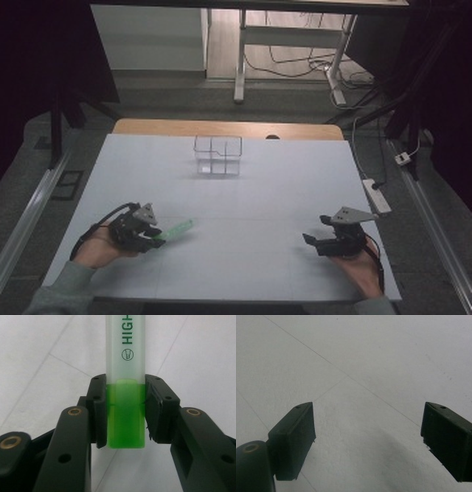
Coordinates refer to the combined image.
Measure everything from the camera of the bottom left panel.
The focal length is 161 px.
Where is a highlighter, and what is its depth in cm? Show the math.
Position in the image: (126, 370)
Edge pixels: (106, 381), (144, 381)
Size in pixels = 144 − 106 = 38 px
Real size ≈ 2.2 cm
Distance = focal length × real size / size in pixels = 161 × 2.2 / 38 = 9.3 cm
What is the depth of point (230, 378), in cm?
14.0
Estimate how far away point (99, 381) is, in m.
0.098
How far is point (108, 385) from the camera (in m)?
0.092
